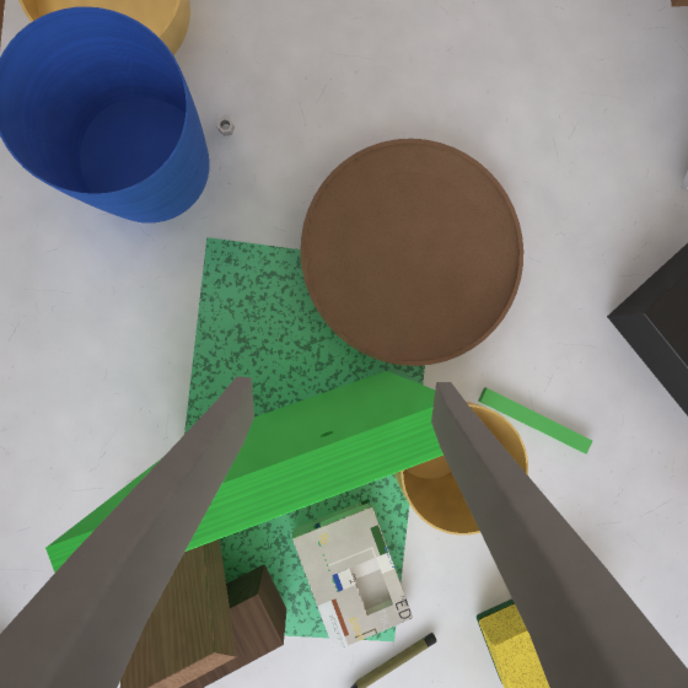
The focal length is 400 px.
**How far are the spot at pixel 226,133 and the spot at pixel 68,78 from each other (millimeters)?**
120 millimetres

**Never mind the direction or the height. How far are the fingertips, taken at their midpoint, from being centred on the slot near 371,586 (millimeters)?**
201 millimetres

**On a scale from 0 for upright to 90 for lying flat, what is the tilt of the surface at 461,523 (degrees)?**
1 deg

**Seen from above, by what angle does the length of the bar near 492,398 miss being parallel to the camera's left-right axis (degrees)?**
26 deg

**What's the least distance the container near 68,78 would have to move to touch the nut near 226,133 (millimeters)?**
14 millimetres

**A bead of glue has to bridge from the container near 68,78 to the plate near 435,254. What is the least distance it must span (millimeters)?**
92 millimetres

